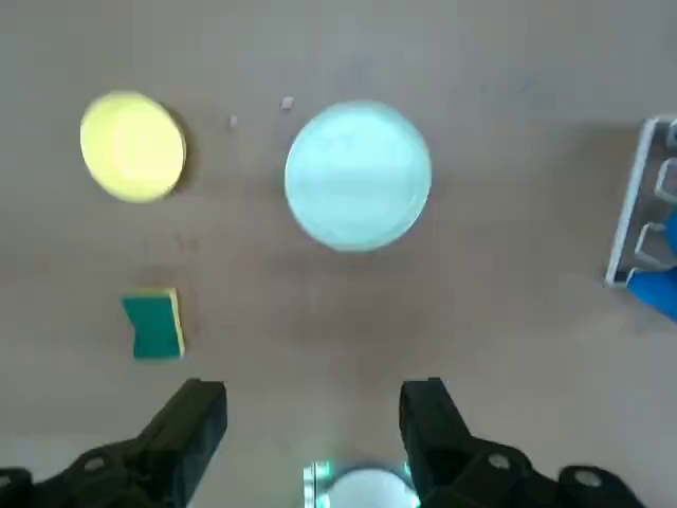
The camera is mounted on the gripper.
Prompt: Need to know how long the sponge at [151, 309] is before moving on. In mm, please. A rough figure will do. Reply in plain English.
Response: The object referred to as the sponge at [151, 309] is roughly 104 mm long.

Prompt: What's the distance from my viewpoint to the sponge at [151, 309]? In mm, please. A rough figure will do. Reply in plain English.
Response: Along the camera's viewing axis, the sponge at [151, 309] is 565 mm out.

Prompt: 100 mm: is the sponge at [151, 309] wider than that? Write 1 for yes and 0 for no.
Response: 0

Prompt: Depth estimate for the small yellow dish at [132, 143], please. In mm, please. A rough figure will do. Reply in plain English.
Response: Relative to the camera, the small yellow dish at [132, 143] sits at a depth of 511 mm.

